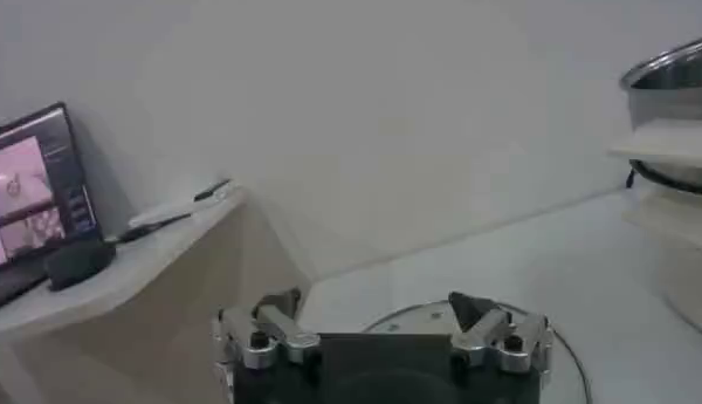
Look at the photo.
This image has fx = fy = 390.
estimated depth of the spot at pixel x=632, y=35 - 0.54 m
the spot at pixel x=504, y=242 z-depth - 0.59 m
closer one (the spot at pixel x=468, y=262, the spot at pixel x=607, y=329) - the spot at pixel x=607, y=329
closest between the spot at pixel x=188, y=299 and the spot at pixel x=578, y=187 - the spot at pixel x=578, y=187
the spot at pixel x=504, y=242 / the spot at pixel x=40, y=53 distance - 0.82 m
